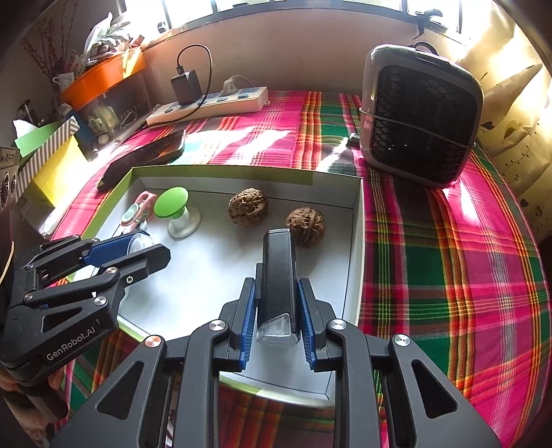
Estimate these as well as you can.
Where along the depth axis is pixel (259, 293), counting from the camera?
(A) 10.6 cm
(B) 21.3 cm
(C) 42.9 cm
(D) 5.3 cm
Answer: A
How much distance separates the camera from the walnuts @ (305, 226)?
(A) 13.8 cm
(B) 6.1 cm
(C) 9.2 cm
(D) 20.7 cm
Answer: A
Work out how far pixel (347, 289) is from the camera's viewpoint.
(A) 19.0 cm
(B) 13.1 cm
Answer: B
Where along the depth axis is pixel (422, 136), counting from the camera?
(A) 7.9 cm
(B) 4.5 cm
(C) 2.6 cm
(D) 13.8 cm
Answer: D
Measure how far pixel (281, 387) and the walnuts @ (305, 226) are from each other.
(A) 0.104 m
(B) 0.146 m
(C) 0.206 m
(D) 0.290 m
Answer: A
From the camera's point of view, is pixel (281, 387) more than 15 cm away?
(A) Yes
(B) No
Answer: B
